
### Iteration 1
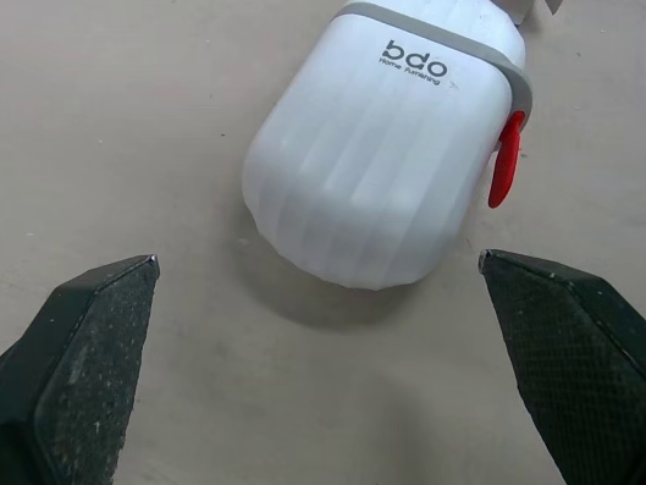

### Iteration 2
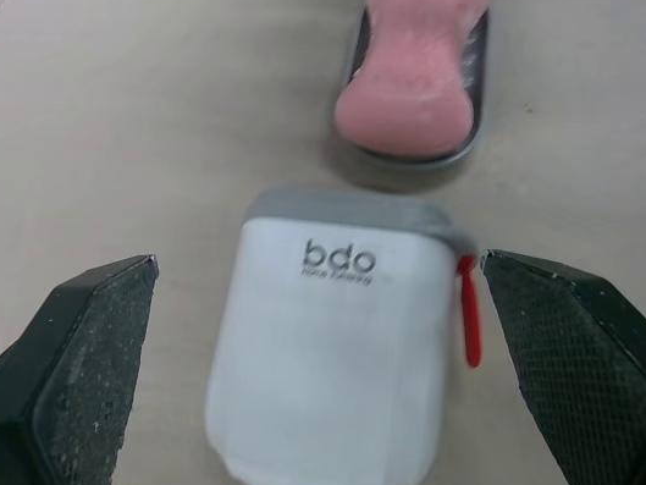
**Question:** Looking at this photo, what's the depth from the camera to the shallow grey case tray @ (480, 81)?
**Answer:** roughly 190 mm

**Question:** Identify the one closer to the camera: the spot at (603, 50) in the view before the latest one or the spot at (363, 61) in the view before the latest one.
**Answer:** the spot at (363, 61) in the view before the latest one

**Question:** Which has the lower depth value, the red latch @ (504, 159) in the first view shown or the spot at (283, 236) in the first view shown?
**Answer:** the spot at (283, 236) in the first view shown

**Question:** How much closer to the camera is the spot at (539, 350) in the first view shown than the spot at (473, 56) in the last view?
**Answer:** 112 mm

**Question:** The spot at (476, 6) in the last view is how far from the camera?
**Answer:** roughly 189 mm

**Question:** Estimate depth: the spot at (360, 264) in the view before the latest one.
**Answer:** roughly 124 mm

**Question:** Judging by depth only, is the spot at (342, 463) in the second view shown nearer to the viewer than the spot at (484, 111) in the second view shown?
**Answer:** yes

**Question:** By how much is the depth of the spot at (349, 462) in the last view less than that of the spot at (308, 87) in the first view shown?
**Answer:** 21 mm

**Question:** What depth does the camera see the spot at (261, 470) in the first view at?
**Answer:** roughly 118 mm

